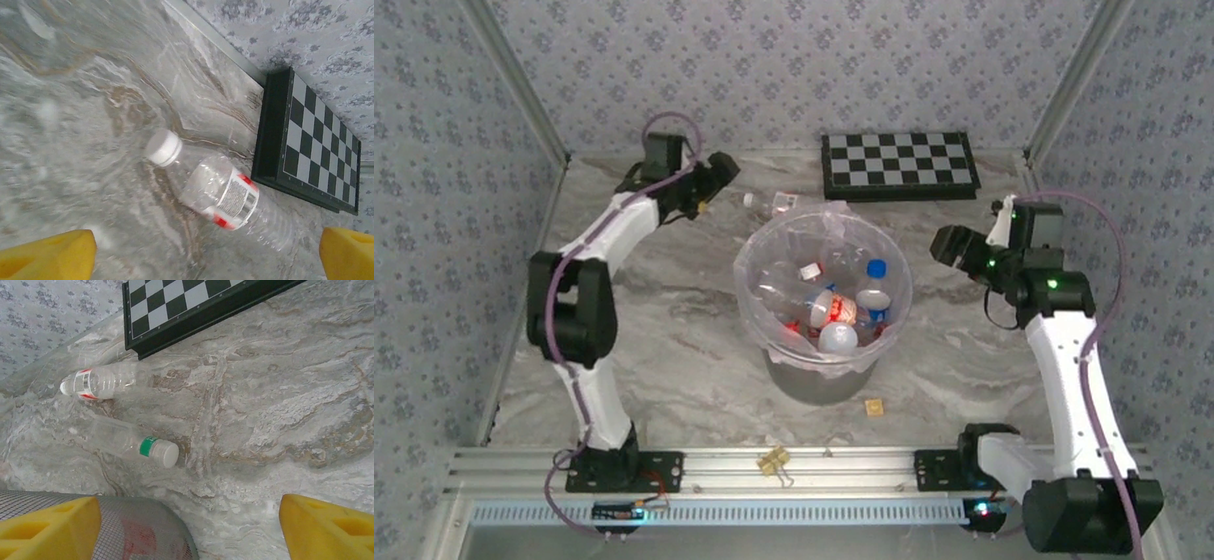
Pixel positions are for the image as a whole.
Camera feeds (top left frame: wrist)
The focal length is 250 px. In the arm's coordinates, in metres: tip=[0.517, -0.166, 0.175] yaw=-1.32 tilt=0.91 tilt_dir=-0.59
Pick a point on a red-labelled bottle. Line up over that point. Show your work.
Red-labelled bottle: pixel (218, 193)
Spot straight below the gripper: (79, 206)
Gap right in the picture ≈ 0.102 m
Gap up in the picture ≈ 0.009 m
Picture right, in the arm's axes = (cos(yaw), sin(yaw)) = (cos(-1.32), sin(-1.32)) = (0.248, -0.969)
Picture up, in the arm's axes = (-sin(yaw), cos(yaw)) = (0.969, 0.248)
Move = gap right · picture right + gap up · picture up = 0.102 · (0.248, -0.969) + 0.009 · (0.969, 0.248) = (0.034, -0.097) m
Target = tip + move = (0.517, -0.166) + (0.034, -0.097) = (0.551, -0.263) m
Length of the move = √(0.034² + (-0.097)²) = 0.103 m
Lined up before the move (within 0.02 m)? 0.103 ≥ 0.02, so no
